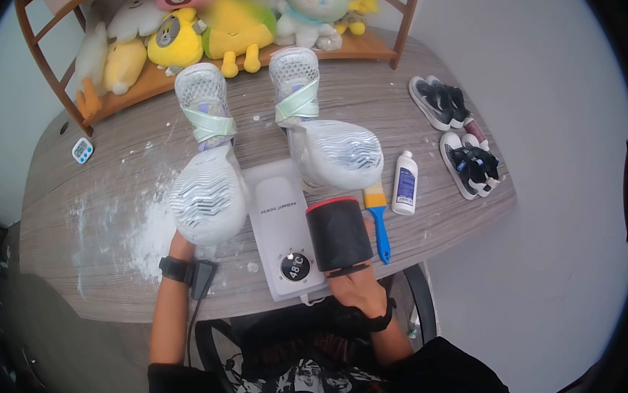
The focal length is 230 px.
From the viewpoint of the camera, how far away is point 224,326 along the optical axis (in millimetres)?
524

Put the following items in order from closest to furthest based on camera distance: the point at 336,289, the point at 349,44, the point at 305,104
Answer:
the point at 336,289 < the point at 305,104 < the point at 349,44

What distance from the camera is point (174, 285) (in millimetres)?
298

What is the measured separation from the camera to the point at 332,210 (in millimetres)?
214

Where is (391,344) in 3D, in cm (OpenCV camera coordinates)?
(14.6, 27.1, 33.1)

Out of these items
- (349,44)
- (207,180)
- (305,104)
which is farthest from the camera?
(349,44)

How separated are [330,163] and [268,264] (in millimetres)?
198

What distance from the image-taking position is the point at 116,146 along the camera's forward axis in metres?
0.418

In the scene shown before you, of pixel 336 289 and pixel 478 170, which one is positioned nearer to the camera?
pixel 336 289

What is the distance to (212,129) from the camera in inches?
10.86

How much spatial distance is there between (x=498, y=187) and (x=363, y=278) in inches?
21.88

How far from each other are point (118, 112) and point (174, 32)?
299mm

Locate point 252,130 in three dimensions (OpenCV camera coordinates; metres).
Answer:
(-0.133, -0.144, 0.464)

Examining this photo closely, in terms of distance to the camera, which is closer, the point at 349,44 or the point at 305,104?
the point at 305,104

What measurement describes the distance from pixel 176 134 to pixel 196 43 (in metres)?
0.242

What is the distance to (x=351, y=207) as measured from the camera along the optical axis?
22.0 centimetres

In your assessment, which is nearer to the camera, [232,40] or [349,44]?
[232,40]

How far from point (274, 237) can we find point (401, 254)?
0.254 m

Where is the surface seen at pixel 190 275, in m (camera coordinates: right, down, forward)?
(-0.203, 0.134, 0.316)

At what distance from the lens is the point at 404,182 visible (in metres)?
0.429

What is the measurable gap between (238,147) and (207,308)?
32.8 centimetres

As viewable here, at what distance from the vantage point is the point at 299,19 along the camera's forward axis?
16.32 inches

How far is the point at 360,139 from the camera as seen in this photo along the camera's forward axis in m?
0.202
